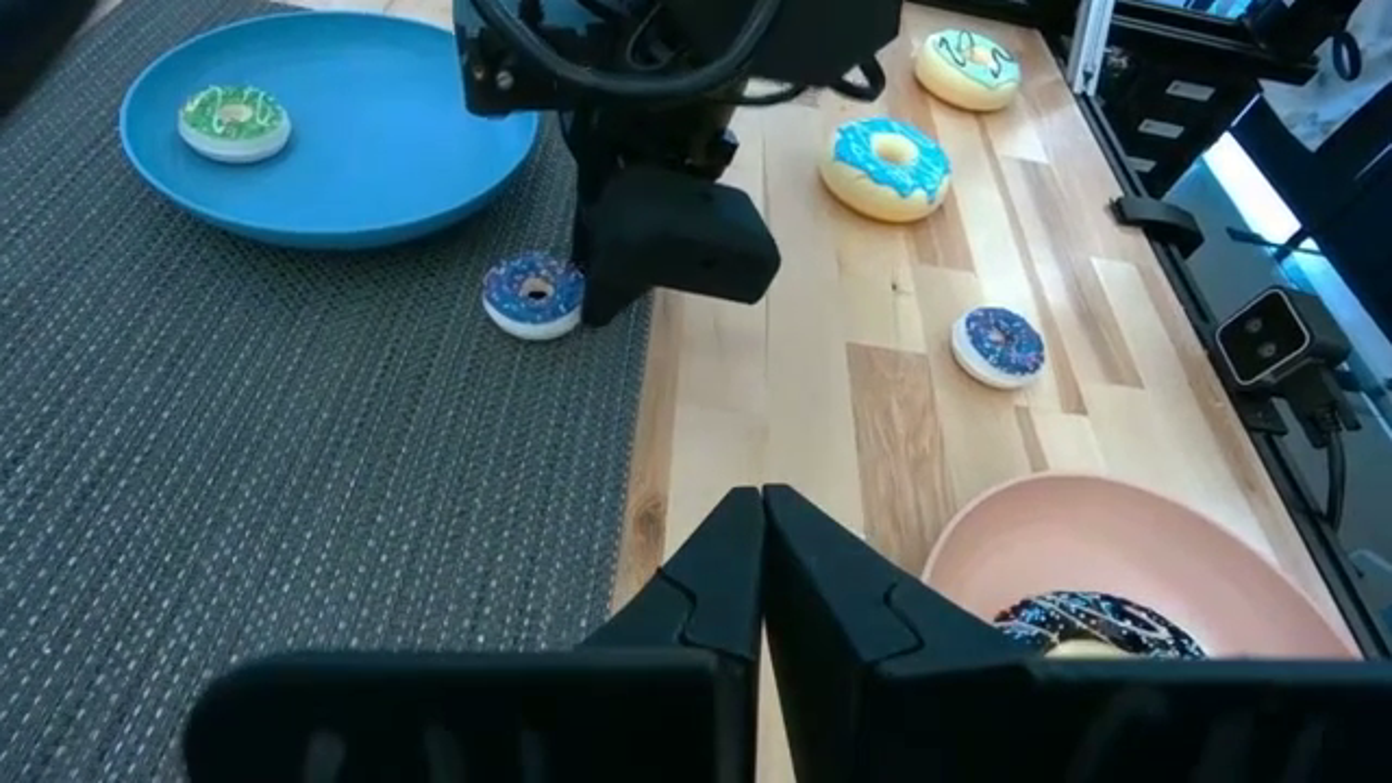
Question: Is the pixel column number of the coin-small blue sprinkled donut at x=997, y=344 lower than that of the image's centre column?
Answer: no

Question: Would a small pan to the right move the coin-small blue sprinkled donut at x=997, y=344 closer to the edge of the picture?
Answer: no

